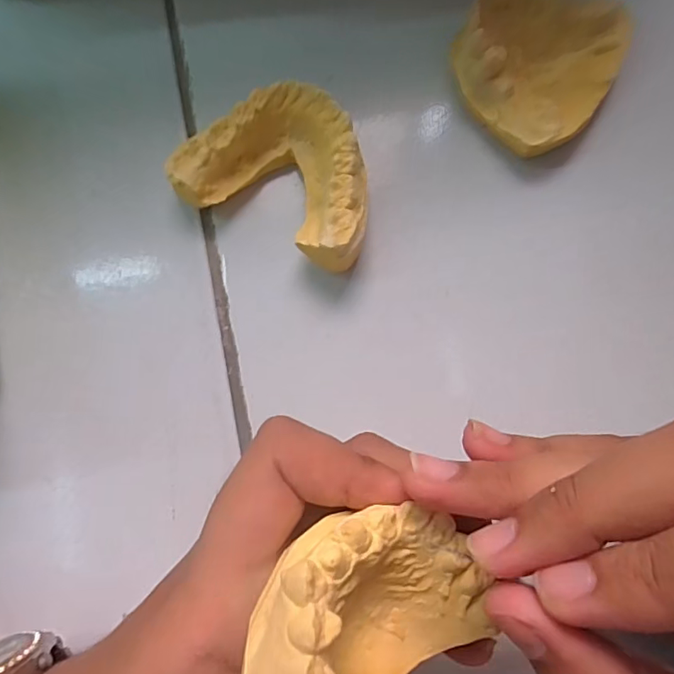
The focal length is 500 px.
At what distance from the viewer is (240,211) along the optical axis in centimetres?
19.7

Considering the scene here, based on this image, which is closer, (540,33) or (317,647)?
(317,647)

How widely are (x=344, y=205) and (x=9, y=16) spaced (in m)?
0.152

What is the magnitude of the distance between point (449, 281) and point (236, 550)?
0.435 ft

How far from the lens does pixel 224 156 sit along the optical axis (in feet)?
0.600

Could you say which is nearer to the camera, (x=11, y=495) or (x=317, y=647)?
(x=317, y=647)

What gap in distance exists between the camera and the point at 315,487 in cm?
11.2

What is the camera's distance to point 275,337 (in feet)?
0.632

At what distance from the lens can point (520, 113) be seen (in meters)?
0.185

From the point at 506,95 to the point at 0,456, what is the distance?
0.743ft

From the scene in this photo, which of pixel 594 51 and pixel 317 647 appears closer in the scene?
pixel 317 647

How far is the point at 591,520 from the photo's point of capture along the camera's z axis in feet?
0.270

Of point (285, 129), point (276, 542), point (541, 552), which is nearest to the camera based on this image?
point (541, 552)

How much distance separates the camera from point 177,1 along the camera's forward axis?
206 mm

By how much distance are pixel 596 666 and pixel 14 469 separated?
0.194 m

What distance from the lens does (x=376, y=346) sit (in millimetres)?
193

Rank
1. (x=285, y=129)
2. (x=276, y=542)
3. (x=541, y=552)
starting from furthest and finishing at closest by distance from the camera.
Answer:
(x=285, y=129)
(x=276, y=542)
(x=541, y=552)

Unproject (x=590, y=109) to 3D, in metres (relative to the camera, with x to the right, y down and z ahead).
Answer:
(0.095, -0.084, 0.184)

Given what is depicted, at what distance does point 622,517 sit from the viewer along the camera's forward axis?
80mm

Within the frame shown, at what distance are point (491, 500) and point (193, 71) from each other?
0.192 meters

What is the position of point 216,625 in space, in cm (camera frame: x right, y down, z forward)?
(-2.5, 6.0, 10.4)

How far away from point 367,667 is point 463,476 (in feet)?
0.169

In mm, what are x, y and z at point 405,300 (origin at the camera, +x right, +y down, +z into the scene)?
(27, -14, 197)
